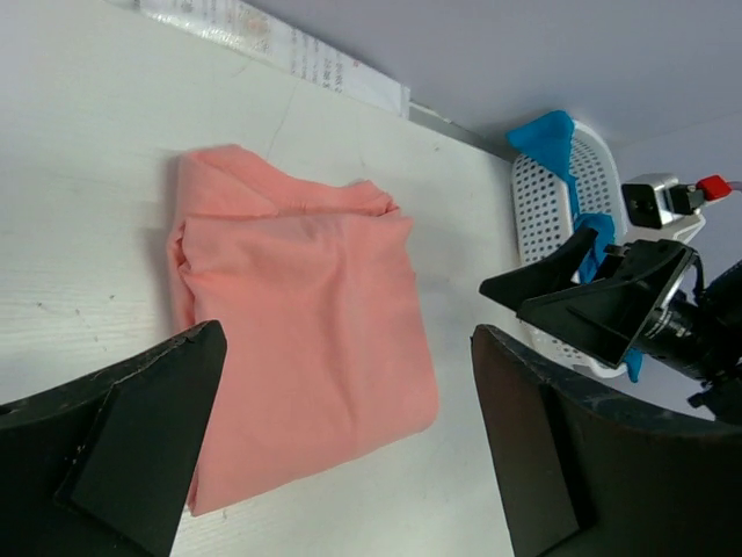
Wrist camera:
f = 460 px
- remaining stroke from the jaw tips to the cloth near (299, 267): 13.6 centimetres
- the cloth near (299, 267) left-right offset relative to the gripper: Left by 4.1 centimetres
